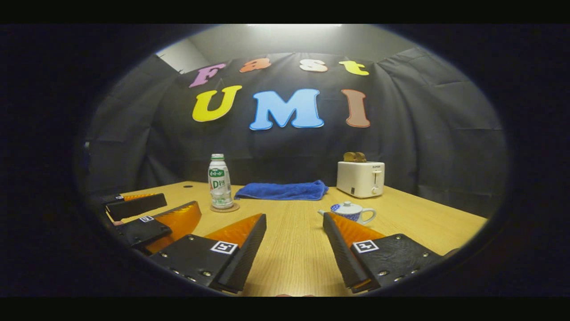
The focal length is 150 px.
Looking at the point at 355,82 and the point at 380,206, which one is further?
the point at 355,82

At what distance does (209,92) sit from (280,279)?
1.001m

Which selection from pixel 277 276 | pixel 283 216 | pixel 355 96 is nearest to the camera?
pixel 277 276

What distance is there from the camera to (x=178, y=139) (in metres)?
0.716

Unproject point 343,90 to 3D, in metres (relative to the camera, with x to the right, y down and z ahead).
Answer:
(0.339, -0.522, 0.629)

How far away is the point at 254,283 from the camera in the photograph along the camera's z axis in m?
0.126

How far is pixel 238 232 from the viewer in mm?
105

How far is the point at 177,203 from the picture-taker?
39.5 centimetres

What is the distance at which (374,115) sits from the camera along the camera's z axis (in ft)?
2.065

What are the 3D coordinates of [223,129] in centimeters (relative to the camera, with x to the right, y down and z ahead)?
(-30.0, -26.7, 68.8)

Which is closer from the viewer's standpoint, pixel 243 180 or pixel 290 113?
pixel 290 113

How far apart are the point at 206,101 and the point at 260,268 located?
0.924 m

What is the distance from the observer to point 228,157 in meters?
0.712

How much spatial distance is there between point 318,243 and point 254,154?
1.865 feet

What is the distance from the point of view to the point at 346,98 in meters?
0.629

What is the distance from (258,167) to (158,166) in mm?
667

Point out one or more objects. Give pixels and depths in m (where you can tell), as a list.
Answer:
- white water bottle (219,182)
- round coaster (224,208): 0.392 m
- wooden table (293,240): 0.238 m
- white toaster (360,178): 0.458 m
- blue towel (282,191): 0.543 m

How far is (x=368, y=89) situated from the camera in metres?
0.618
